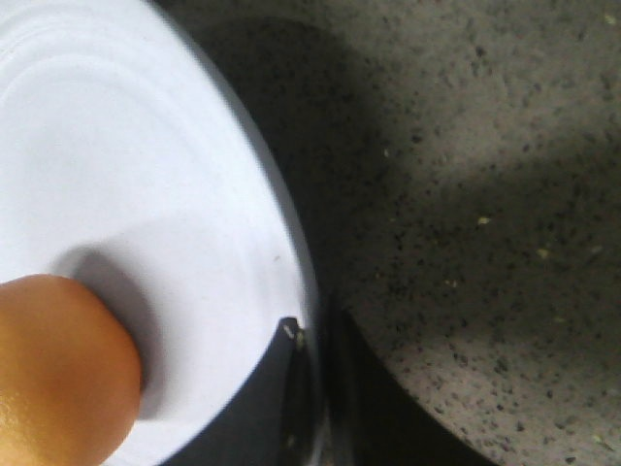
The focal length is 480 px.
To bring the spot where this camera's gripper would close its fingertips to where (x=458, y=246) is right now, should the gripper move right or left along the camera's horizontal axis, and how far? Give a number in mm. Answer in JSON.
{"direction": "right", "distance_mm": 41}

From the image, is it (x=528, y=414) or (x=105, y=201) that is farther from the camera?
(x=105, y=201)

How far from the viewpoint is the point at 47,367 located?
14.8 cm

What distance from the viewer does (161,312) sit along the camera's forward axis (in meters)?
0.17

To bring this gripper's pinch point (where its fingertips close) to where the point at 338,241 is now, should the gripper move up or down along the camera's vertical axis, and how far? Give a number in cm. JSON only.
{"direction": "up", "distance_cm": 2.5}

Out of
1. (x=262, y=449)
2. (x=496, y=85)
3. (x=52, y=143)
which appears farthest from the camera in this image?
(x=52, y=143)

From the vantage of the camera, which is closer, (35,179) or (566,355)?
(566,355)

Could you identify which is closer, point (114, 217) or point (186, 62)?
point (186, 62)

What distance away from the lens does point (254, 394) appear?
8.0 cm

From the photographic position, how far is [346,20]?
0.15m

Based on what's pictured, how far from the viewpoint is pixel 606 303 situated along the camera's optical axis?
12.3 cm

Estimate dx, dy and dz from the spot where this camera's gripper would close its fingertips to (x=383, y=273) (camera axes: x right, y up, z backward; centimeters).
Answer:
(2.2, 1.5, -3.7)

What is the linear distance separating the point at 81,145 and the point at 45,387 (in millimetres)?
83

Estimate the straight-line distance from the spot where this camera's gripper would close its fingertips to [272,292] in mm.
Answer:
27

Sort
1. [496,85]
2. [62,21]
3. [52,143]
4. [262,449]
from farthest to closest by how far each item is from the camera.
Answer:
[52,143], [62,21], [496,85], [262,449]

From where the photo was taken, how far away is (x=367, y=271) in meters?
0.16

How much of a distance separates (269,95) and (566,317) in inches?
4.49

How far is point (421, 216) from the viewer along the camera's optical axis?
14.4 cm

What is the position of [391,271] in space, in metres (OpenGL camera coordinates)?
(0.027, -0.016, -0.152)

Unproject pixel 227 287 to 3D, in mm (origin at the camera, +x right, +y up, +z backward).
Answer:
(-25, -21, -152)

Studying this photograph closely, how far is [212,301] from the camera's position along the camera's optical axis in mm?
158

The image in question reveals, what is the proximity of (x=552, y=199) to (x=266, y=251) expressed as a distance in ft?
0.26

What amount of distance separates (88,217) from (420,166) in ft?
0.40

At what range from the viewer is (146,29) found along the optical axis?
0.460ft

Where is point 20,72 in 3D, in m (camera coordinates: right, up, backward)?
(-0.107, 0.056, -0.180)

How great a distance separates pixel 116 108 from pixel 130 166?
0.02m
